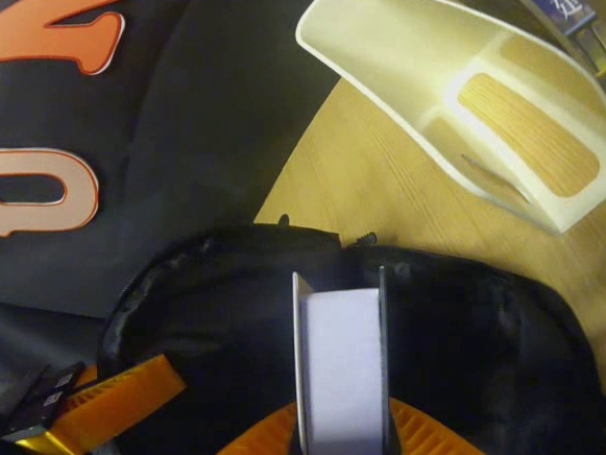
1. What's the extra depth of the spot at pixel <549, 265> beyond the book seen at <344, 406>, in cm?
Approximately 9.4 cm.
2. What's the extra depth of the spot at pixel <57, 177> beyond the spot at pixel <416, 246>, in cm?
Approximately 17.1 cm.
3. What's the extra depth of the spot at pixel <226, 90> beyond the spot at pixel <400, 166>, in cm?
Approximately 12.6 cm.
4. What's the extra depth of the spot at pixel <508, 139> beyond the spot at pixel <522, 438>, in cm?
Approximately 10.4 cm.
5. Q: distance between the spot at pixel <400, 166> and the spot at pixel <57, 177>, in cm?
I get 59.5 cm.
